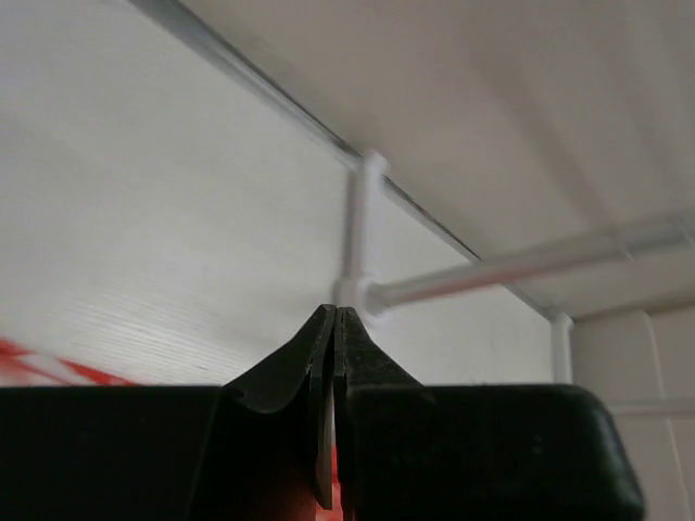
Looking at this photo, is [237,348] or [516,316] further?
[516,316]

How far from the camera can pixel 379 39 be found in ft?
1.335

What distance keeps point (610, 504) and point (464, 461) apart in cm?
1.0

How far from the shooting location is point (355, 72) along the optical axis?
1.445ft

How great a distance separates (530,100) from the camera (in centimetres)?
45.3

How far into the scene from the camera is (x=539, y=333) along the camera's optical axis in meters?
0.786

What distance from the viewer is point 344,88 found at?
0.459 meters

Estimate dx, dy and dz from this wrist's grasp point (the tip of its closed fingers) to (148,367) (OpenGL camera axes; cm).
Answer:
(-13.8, -5.5, -15.0)

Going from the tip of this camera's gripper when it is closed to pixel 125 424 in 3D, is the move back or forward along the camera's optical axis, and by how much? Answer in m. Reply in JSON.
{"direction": "back", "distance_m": 0.118}

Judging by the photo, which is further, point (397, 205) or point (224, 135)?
point (397, 205)

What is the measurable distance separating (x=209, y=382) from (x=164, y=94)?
248 millimetres

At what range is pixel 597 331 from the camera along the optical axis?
2.751 feet

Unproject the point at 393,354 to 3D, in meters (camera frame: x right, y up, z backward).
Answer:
(0.049, -0.100, -0.486)

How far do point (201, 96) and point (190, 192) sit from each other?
0.337ft

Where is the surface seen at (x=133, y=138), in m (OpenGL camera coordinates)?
(-0.174, 0.103, -0.337)

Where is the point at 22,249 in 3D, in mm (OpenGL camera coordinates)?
(-208, 11, -266)

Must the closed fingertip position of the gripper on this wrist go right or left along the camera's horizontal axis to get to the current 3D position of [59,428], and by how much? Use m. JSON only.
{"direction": "left", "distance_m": 0.016}

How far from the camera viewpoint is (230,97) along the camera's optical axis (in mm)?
419

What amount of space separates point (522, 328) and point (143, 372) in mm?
634

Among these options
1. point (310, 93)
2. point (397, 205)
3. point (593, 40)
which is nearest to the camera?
point (593, 40)

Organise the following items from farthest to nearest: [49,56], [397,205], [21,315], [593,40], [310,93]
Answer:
1. [397,205]
2. [310,93]
3. [593,40]
4. [49,56]
5. [21,315]

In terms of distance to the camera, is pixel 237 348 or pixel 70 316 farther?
pixel 237 348

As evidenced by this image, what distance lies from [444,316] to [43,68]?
49.3 centimetres

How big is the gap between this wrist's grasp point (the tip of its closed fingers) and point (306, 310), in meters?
0.269

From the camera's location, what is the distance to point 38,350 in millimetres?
258

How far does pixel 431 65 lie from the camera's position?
0.427 metres

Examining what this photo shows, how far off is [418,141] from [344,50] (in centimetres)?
14.6
